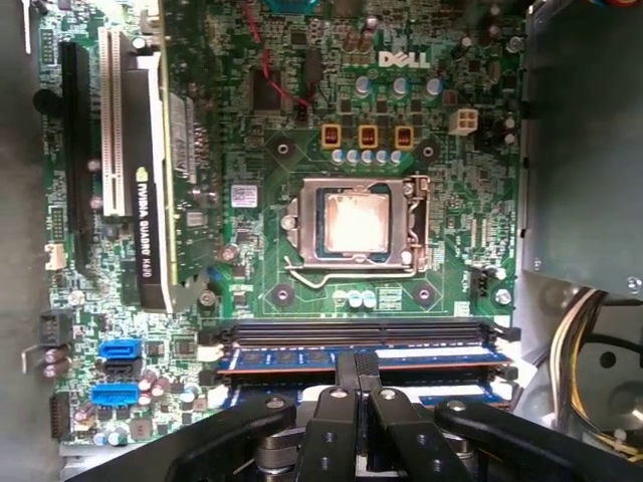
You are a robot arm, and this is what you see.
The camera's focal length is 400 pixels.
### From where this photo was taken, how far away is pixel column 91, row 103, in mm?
about 190 millimeters

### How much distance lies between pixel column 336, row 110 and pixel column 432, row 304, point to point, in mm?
about 114 millimeters

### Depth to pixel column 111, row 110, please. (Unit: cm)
about 18.4 centimeters

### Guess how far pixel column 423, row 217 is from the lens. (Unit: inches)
about 8.2 inches

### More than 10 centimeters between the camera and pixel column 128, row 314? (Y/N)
Y

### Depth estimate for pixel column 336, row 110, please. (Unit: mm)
about 202 millimeters

